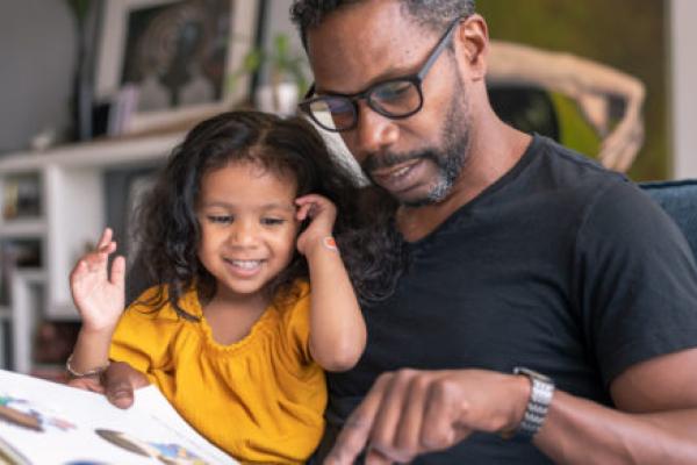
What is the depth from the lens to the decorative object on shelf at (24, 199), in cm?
430.9
